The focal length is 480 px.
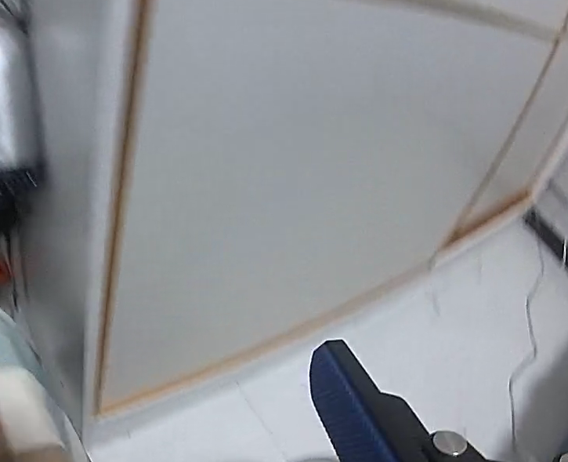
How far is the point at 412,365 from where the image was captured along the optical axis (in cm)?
99.5

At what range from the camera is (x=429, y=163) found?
65.4cm

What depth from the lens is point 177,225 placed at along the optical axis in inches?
15.10

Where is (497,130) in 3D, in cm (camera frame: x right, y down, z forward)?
(38.1, -16.5, 77.4)

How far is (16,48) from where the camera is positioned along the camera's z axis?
0.32 meters

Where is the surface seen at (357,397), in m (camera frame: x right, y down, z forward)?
(0.017, 0.034, 0.095)

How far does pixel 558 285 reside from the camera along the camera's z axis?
4.696ft

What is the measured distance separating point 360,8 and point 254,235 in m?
0.24

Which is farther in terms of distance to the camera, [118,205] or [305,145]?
[305,145]

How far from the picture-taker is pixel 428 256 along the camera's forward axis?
101.2 cm

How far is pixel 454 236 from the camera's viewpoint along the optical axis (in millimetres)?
1148

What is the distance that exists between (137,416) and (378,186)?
48.4 centimetres

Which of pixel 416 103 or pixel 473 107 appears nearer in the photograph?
pixel 416 103

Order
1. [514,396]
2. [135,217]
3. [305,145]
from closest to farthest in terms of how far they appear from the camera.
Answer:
1. [135,217]
2. [305,145]
3. [514,396]

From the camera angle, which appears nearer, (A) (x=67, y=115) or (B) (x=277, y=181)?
(A) (x=67, y=115)

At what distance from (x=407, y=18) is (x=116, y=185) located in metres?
0.29

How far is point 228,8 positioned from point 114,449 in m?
0.66

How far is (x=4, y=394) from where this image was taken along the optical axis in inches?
10.93

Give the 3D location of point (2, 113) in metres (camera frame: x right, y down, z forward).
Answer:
(-0.216, -0.095, 0.324)

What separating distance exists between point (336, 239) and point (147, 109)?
1.241 feet

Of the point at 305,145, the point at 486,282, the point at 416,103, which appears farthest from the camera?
the point at 486,282

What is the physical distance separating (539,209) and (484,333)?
65.5 centimetres

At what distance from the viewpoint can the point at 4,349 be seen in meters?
0.30
